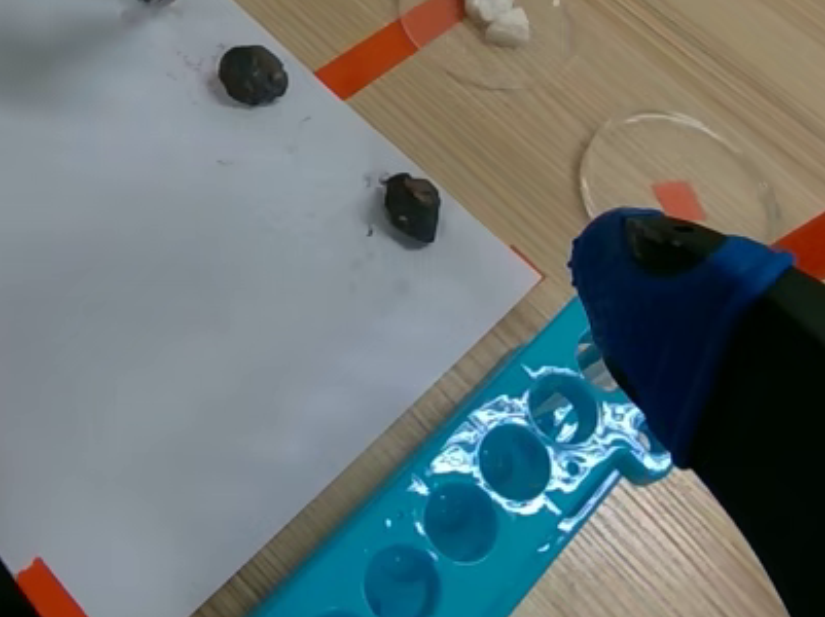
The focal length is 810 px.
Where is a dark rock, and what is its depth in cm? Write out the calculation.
Pixel: (254, 75)
Opposite edges: (219, 76), (287, 76)
Apparent span = 287 - 219 = 68 px
Physical span ≈ 2.9 cm
Distance from the camera = focal length · physical span / apparent span = 810 · 2.9 / 68 = 34.5 cm
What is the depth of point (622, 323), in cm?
10.0
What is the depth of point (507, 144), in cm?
36.3
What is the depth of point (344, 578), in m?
0.243
